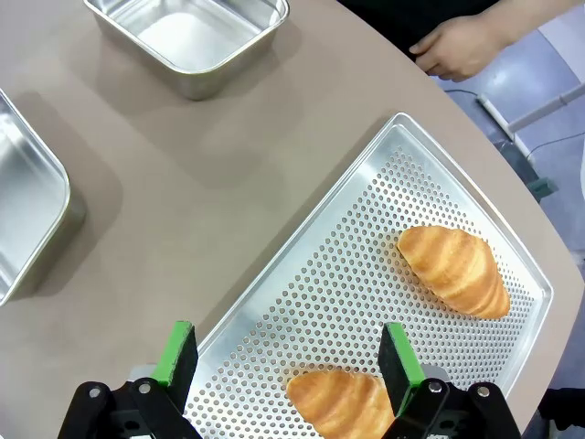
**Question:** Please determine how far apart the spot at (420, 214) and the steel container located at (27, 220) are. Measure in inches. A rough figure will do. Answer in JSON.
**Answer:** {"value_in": 14}

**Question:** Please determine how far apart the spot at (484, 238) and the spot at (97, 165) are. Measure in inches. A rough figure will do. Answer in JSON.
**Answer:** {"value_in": 15}

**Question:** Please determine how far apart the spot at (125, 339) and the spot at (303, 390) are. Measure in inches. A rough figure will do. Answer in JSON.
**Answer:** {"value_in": 6}

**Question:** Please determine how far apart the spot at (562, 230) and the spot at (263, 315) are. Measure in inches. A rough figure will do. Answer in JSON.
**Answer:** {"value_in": 81}

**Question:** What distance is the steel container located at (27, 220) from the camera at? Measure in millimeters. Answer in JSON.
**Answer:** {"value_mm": 223}

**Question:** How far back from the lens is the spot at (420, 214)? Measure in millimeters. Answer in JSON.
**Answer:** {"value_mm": 302}

